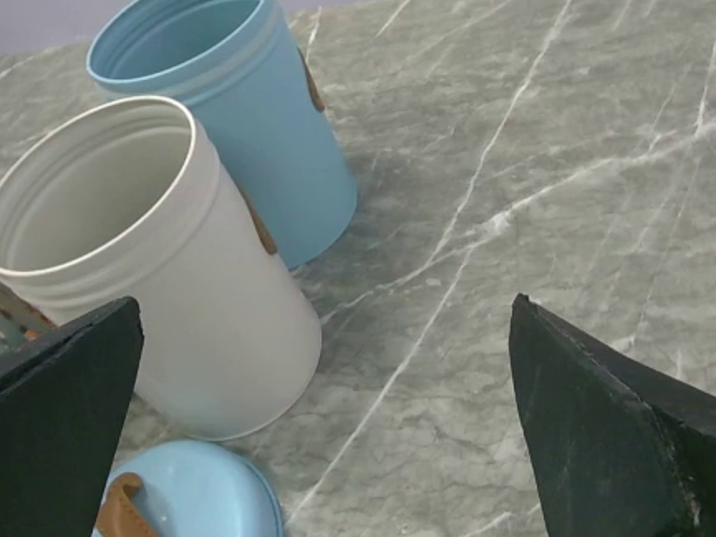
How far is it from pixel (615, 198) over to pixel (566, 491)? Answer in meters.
0.298 meters

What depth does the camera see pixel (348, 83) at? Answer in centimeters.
52.3 centimeters

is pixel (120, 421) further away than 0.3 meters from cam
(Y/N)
N

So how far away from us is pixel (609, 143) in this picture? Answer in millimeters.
402 millimeters

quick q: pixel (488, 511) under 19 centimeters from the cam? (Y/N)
N

